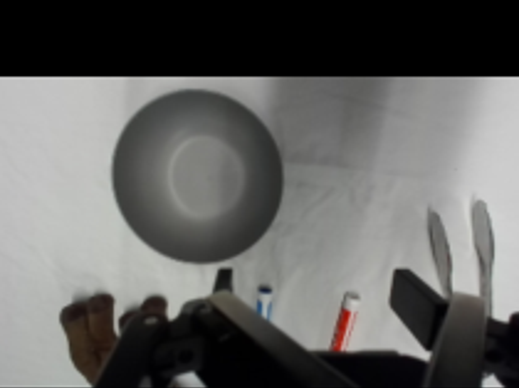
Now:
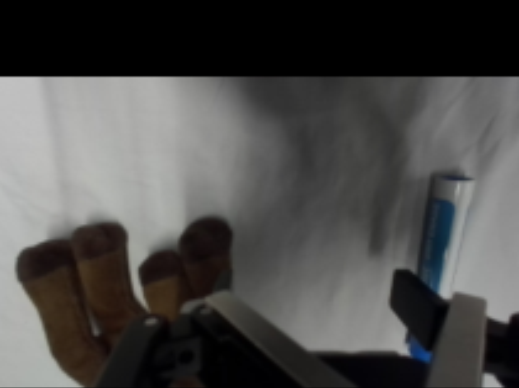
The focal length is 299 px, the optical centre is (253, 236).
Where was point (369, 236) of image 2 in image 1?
hidden
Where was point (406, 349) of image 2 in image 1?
hidden
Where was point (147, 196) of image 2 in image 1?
[125, 283]
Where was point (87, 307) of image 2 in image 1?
[90, 336]
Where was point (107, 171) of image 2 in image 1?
[107, 271]
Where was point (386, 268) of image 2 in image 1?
hidden
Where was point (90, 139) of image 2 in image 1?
[101, 256]
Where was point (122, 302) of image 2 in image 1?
[108, 335]
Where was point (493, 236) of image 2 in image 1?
[284, 313]
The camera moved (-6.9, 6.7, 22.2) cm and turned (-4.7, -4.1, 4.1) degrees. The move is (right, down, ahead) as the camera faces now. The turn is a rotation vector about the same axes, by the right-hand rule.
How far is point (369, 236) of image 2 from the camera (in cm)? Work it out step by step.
Match in image 1: hidden, so can't triangulate
Estimated depth ≈ 18.8 cm
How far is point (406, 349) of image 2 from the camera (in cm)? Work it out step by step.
Match in image 1: hidden, so can't triangulate
Estimated depth ≈ 21.2 cm
